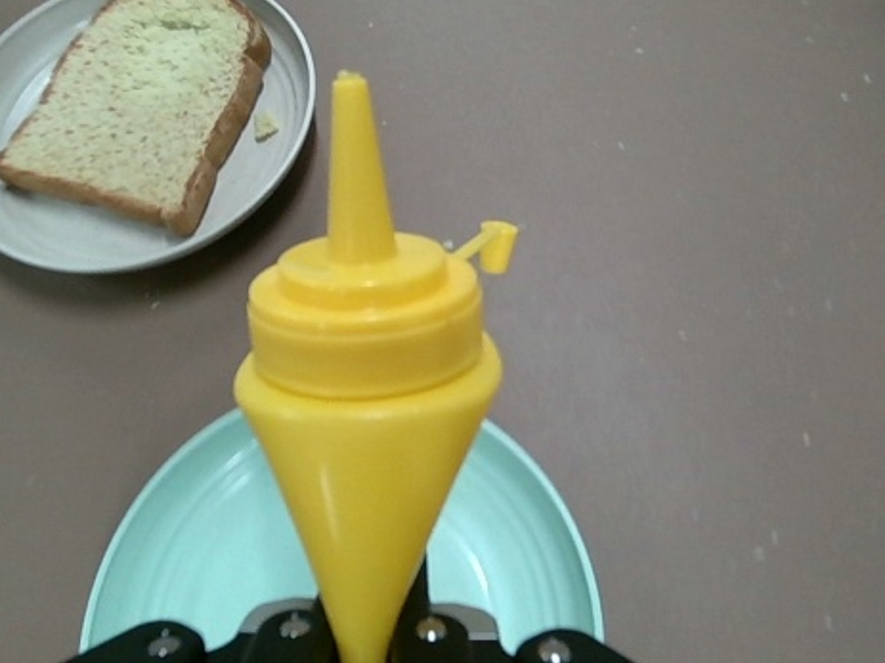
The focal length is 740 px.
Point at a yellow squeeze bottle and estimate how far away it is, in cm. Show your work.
Location: (369, 371)
Opposite edges: (235, 381), (468, 452)
Apparent size = √((468 - 235)² + (452 - 381)²) = 244 px
Physical size ≈ 3.7 cm
Distance = focal length · physical size / apparent size = 740 · 3.7 / 244 = 11.2 cm
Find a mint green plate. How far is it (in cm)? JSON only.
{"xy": [205, 551], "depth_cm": 31.2}
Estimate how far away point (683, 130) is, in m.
0.39
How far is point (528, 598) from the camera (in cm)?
29.5
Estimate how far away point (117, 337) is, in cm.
36.4
